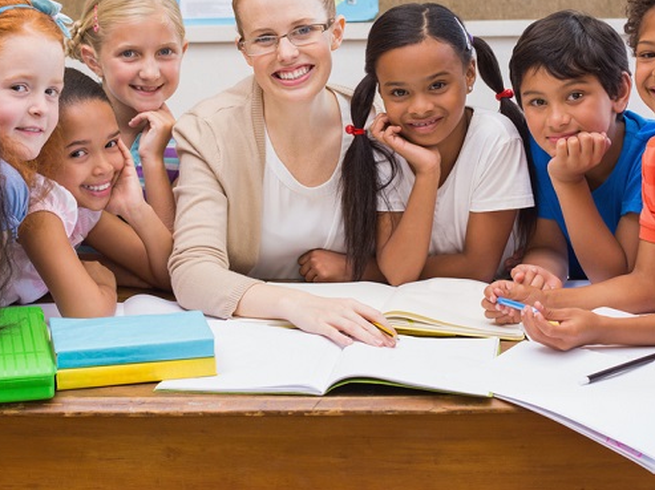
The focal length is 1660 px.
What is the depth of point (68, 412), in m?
1.881
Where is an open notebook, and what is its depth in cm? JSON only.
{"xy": [336, 365], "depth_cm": 198.6}
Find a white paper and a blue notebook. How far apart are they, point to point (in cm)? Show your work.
White paper: pixel (611, 400), depth ≈ 188.8 cm
Blue notebook: pixel (130, 339), depth ≈ 197.1 cm
Difference across the image ≈ 56.1 cm
Depth difference = 197.1 - 188.8 = 8.3 cm
Straight-line distance = √(difference across the image² + depth difference²) = √(56.1² + 8.3²) = 56.7 cm
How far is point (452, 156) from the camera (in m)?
2.614
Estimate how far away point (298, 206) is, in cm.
256.8
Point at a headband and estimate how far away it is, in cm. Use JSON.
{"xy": [33, 5], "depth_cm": 242.8}
